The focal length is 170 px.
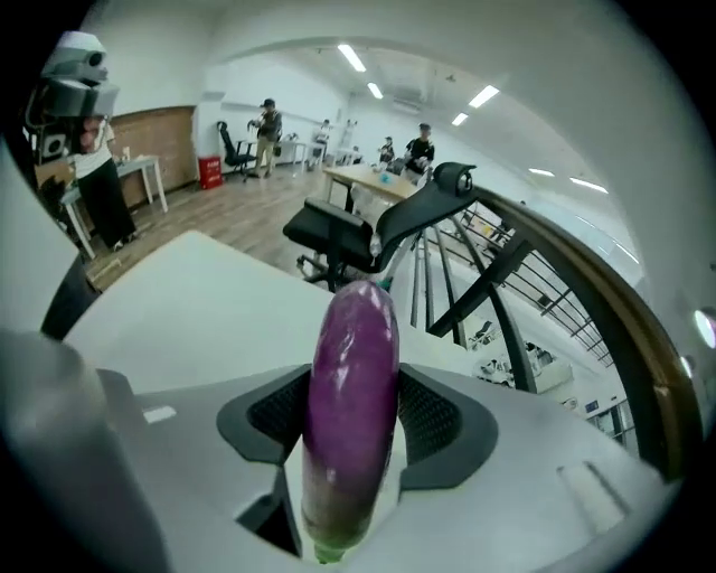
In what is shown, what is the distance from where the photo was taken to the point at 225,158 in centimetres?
216.9

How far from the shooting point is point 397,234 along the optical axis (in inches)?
30.67

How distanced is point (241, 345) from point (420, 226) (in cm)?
75.8

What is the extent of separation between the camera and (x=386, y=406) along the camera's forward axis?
0.242ft

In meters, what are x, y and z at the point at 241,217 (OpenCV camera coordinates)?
(-1.484, -0.846, 1.808)

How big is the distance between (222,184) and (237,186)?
1.268 feet

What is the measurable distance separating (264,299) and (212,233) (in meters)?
2.035

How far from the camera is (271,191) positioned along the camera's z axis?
2549mm

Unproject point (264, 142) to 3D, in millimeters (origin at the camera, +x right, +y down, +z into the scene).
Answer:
(-2004, -3032, 2701)

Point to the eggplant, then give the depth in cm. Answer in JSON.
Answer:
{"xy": [352, 370], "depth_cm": 7.5}

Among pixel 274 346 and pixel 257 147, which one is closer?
pixel 274 346

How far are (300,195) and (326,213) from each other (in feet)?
8.654

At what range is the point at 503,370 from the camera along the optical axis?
3350 mm

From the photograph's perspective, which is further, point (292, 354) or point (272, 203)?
point (272, 203)

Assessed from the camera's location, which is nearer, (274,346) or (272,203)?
(274,346)

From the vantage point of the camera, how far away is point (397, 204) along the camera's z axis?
104.0 centimetres

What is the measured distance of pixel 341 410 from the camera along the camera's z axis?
6.9 cm

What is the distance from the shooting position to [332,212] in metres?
0.606
